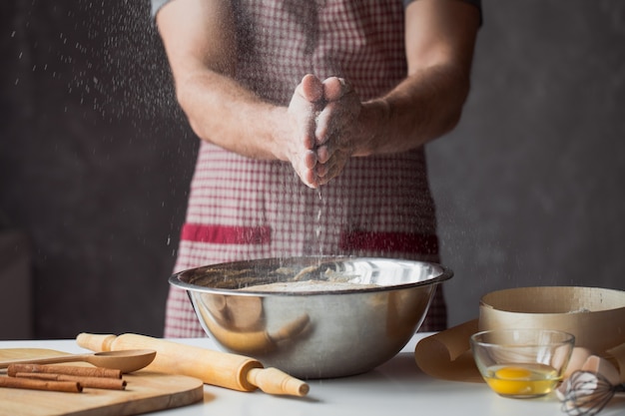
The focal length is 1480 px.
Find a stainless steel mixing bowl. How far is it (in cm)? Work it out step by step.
Location: (314, 311)
Edges: (195, 309), (426, 309)
Apparent size = 426 - 195 = 231 px
True size ≈ 28.1 cm
Distance = focal length × true size / apparent size = 1480 × 28.1 / 231 = 180.0 cm
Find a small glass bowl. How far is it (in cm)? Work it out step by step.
Location: (522, 360)
Edges: (475, 360), (569, 358)
Apparent size = √((569 - 475)² + (360 - 358)²) = 94 px
True size ≈ 10.8 cm
Distance = focal length × true size / apparent size = 1480 × 10.8 / 94 = 170.0 cm
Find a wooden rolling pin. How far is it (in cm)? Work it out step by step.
Location: (202, 363)
Edges: (78, 335), (308, 389)
Apparent size = √((308 - 78)² + (389 - 335)²) = 236 px
True size ≈ 28.4 cm
Distance = focal length × true size / apparent size = 1480 × 28.4 / 236 = 178.1 cm
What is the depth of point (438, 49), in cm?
268.5
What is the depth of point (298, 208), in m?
2.54
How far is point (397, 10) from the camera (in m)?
2.68
